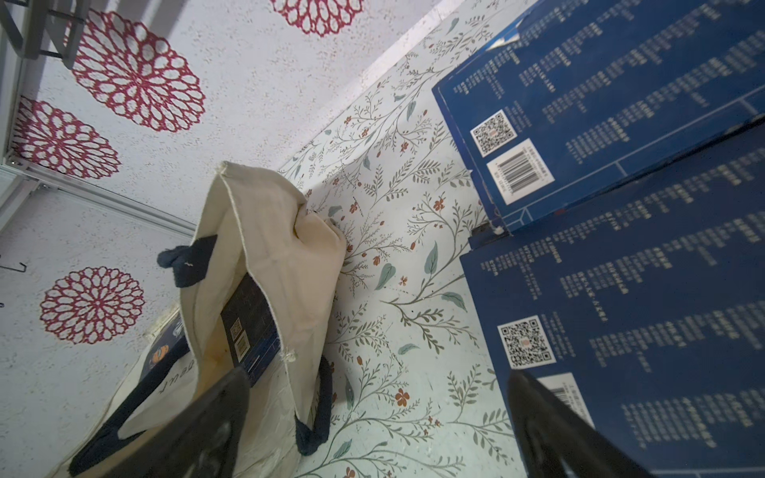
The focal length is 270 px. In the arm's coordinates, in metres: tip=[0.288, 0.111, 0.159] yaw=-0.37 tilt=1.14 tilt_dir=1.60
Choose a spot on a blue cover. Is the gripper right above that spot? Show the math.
Blue cover: at (636, 276)
Where the gripper would land: (515, 395)
Offset right in the image: about 0.086 m
Offset up in the image: about 0.048 m
Image right, in the arm's axes = (cos(yaw), sin(yaw)) = (cos(-0.37), sin(-0.37)) = (0.932, -0.362)
Image up, in the arm's axes = (-sin(yaw), cos(yaw)) = (0.362, 0.932)
Move = offset right * image right + offset up * image up = 0.086 * (0.932, -0.362) + 0.048 * (0.362, 0.932) = (0.098, 0.014) m
New position = tip + move = (0.288, 0.111) + (0.098, 0.014) = (0.386, 0.125) m
Length of the move = sqrt(0.098^2 + 0.014^2) = 0.099 m
Lined up (within 0.02 m)? 0.099 >= 0.02, so no
